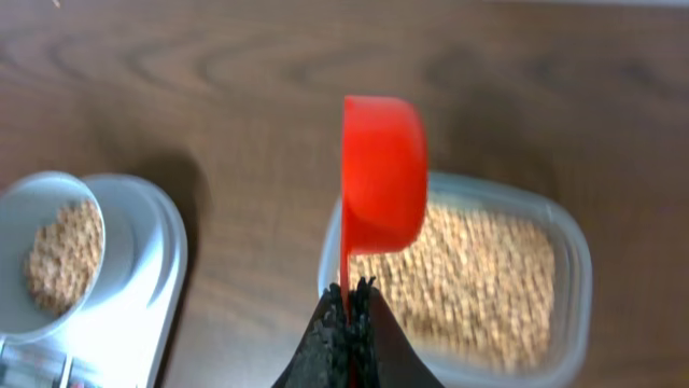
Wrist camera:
Question: Of the spot at [252, 43] and the spot at [18, 305], which one is farther from the camera?
Answer: The spot at [252, 43]

Question: Guess how far the spot at [457, 229] is from the lens.
Answer: 0.249 metres

Question: Estimate depth: the spot at [503, 165].
Answer: 0.297 metres

